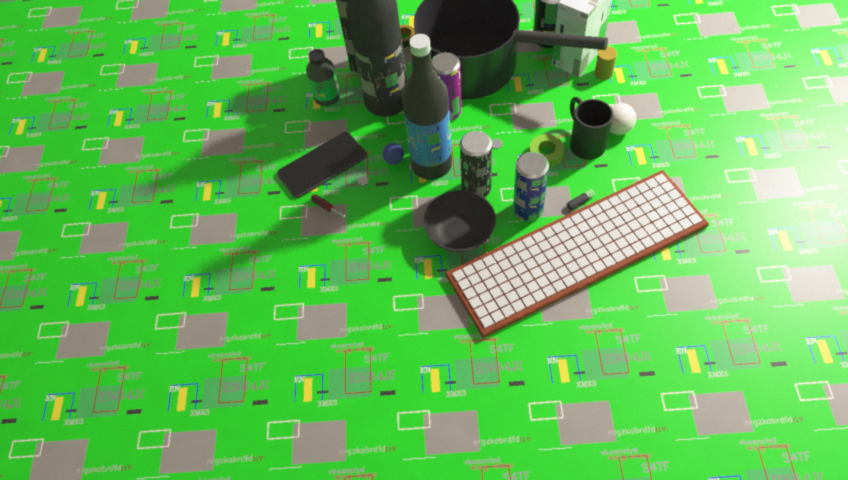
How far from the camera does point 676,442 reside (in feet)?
3.548

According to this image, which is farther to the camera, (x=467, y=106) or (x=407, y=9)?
(x=407, y=9)

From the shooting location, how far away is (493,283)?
3.994ft

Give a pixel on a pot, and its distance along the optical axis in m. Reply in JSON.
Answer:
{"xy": [484, 35], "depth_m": 1.532}

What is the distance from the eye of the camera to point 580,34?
4.504 feet

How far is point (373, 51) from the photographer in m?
1.295

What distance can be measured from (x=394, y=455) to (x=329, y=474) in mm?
98

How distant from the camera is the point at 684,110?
139.9 centimetres

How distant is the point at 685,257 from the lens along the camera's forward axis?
1238 mm

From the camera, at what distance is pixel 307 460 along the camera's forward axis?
3.622 ft

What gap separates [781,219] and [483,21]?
0.685m

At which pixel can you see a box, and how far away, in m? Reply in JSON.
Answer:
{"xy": [579, 24], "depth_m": 1.356}

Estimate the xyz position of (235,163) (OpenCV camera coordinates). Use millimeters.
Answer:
(-355, -144, 1406)

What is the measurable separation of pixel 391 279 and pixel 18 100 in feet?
2.943

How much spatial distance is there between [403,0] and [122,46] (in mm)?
609

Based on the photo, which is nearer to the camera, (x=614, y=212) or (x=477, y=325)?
(x=477, y=325)

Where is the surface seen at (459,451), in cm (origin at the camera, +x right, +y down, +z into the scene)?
(5.2, 31.1, 109.6)

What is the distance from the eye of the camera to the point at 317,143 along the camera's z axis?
4.651ft
